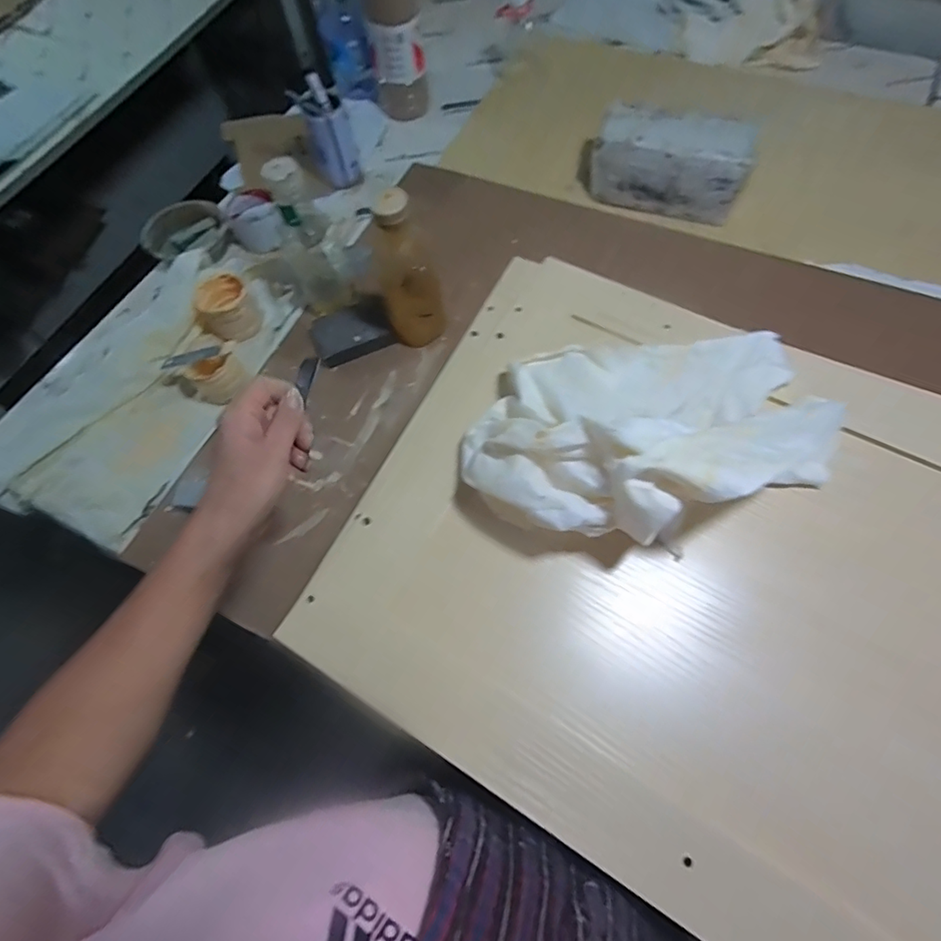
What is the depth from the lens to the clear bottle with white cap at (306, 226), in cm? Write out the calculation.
Opposite edges: (270, 159), (337, 309)
True size across the view ≈ 20.8 cm
Size in the image = √((337 - 270)² + (309 - 159)²) = 164 px
Focal length ≈ 500 px
Depth = focal length × true size / size in the image = 500 × 20.8 / 164 = 63.4 cm
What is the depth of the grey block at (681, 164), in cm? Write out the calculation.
Opposite edges: (590, 152), (749, 176)
True size across the view ≈ 23.6 cm
Size in the image = √((749 - 590)² + (176 - 152)²) = 161 px
Depth = focal length × true size / size in the image = 500 × 23.6 / 161 = 73.3 cm
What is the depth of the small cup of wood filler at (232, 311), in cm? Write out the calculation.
Opposite edges: (193, 308), (260, 308)
True size across the view ≈ 9.5 cm
Size in the image = 260 - 193 = 67 px
Depth = focal length × true size / size in the image = 500 × 9.5 / 67 = 70.9 cm
